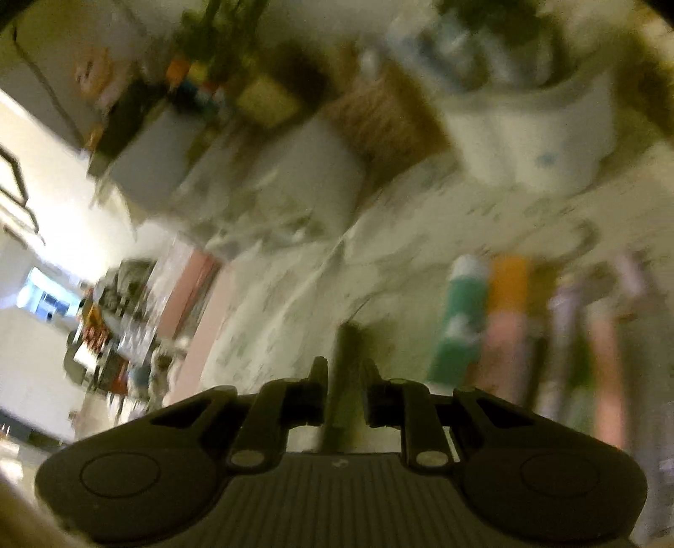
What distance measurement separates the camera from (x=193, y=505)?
3.8 centimetres

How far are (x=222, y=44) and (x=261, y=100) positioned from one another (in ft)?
0.256

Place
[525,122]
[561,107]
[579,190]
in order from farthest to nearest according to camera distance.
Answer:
[579,190] → [525,122] → [561,107]

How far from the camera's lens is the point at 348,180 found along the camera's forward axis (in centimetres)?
31.1

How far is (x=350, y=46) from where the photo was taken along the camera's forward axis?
0.728 feet

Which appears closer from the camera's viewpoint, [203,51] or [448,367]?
[448,367]

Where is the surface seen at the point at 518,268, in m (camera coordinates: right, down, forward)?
(0.105, -0.014, 0.162)

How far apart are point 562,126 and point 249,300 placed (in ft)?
1.122

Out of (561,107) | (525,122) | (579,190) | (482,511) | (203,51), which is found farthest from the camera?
(203,51)

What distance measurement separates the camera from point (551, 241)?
17.2cm

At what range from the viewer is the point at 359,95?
0.804 ft

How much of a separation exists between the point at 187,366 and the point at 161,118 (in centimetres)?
31.7

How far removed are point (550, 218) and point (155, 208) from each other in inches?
13.85

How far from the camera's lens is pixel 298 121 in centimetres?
28.1

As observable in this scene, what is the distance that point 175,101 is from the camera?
0.899 feet

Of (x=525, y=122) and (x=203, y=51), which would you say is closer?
(x=525, y=122)

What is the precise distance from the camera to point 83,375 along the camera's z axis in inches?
92.58

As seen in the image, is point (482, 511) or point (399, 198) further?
point (399, 198)

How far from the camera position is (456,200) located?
239 mm

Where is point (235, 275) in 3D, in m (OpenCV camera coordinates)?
(-0.139, -0.023, 0.405)

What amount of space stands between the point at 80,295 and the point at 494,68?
4.300 m

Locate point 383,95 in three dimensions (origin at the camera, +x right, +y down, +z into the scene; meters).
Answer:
(0.040, -0.176, 0.239)

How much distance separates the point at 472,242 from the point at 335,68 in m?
0.202
